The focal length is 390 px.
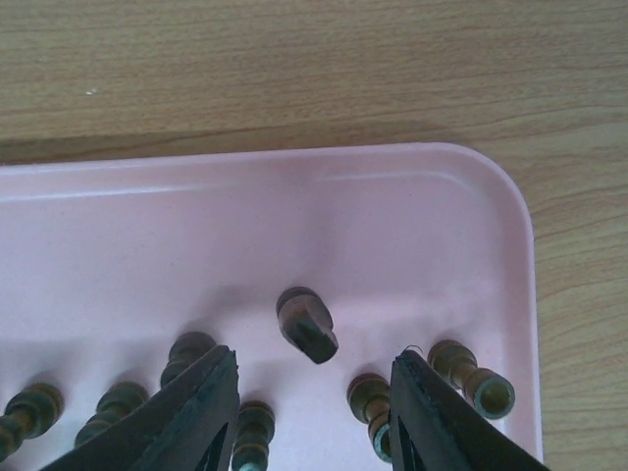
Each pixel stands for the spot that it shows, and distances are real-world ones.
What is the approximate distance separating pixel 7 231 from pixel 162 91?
0.068 meters

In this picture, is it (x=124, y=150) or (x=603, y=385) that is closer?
(x=124, y=150)

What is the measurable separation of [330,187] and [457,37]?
0.075m

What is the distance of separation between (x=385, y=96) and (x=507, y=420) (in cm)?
13.0

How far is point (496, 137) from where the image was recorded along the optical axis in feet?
0.476

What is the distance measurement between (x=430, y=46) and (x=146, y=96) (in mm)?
103

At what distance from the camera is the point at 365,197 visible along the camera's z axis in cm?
13.7

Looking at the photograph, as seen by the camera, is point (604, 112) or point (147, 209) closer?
point (147, 209)

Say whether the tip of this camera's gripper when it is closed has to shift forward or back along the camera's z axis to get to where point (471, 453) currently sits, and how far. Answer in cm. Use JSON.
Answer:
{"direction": "back", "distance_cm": 4.4}

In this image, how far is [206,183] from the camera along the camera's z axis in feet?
0.426

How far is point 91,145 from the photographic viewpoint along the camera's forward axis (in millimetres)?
129

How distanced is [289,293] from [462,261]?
0.065m

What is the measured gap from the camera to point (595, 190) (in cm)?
15.1

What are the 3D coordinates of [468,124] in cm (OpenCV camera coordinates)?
(5.8, -4.2, 14.4)

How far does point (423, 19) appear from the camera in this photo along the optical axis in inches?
5.52

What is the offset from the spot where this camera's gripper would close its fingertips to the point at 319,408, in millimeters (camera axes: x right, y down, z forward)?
(1, 29, 43)

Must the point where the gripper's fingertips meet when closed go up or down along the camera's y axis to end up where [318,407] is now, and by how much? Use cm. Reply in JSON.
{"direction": "down", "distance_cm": 2.9}

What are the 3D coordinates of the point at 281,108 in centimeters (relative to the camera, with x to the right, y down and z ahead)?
(-1.2, -4.5, 13.6)

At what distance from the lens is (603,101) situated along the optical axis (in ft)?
0.491

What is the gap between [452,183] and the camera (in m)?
0.140

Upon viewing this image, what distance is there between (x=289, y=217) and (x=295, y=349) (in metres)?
0.047

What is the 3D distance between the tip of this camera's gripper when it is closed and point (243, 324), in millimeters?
47

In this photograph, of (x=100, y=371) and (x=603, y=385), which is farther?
(x=603, y=385)

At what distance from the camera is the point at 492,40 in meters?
0.143

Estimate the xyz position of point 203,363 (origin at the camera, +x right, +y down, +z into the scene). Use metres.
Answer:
(-0.022, 0.026, 0.077)
